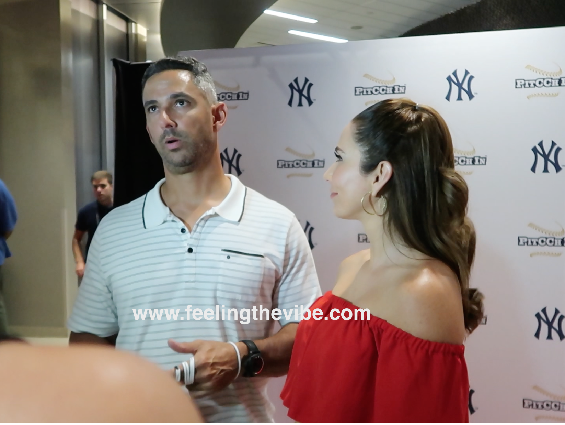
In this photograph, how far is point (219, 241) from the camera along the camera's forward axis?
814mm

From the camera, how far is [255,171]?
1431mm

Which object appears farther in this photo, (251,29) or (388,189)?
(251,29)

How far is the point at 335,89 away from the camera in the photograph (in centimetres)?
142

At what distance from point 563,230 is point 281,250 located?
3.40ft

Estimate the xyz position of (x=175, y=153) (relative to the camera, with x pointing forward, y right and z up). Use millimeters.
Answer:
(803, -198, 109)

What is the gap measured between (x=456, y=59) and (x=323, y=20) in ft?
5.01

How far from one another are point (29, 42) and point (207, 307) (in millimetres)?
580

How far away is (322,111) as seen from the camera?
1417mm

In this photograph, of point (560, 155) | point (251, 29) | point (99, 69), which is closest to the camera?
point (99, 69)

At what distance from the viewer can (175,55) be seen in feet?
3.17

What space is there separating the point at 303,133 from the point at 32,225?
2.82ft

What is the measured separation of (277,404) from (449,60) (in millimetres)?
1197

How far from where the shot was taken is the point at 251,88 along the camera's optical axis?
143 cm

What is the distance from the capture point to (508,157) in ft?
4.58

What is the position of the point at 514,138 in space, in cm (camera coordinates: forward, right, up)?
(139, 74, 23)

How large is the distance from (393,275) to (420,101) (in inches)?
35.7

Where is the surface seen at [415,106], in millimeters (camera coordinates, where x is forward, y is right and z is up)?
(746, 229, 181)

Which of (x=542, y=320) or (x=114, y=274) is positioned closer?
(x=114, y=274)

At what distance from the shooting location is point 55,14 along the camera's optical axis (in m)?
0.80

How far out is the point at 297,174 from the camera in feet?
4.71

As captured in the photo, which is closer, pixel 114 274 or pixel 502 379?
pixel 114 274

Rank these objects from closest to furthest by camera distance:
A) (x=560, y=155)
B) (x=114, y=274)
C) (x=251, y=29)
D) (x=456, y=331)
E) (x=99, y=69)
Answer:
(x=456, y=331) → (x=114, y=274) → (x=99, y=69) → (x=560, y=155) → (x=251, y=29)
